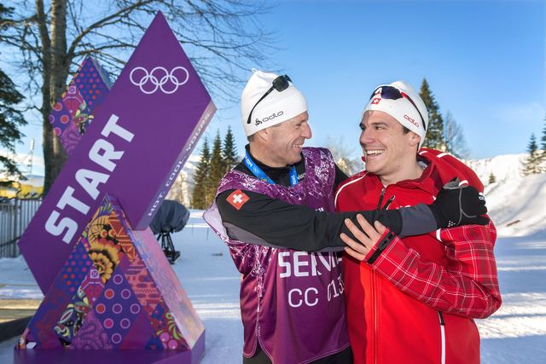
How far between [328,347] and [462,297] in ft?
2.33

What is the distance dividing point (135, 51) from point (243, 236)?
2.73m

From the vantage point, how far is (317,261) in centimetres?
219

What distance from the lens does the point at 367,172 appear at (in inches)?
91.0

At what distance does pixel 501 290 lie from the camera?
23.8 ft

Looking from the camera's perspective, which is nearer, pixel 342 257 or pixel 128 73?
pixel 342 257

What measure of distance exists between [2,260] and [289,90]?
36.9 feet

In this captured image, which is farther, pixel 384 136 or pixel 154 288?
pixel 154 288

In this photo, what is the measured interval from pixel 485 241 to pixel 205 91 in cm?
290

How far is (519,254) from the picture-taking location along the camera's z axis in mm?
12164

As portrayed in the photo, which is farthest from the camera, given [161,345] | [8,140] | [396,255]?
[8,140]

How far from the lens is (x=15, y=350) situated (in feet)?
12.3

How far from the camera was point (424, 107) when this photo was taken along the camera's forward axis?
226 cm

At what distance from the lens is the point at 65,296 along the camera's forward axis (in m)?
3.80

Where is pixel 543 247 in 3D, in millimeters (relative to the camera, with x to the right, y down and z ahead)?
(8656, 2106, 13812)

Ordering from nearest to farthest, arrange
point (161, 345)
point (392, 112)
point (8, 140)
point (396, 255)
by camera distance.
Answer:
1. point (396, 255)
2. point (392, 112)
3. point (161, 345)
4. point (8, 140)

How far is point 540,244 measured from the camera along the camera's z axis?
48.9 feet

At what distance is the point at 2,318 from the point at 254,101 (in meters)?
4.06

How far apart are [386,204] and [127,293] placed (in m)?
2.62

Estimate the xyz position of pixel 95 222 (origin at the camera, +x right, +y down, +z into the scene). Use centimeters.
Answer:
(-159, 37, 387)

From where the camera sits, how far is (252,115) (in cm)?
245

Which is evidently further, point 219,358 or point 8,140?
point 8,140

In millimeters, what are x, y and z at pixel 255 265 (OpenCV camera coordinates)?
(-89, 427, 2201)
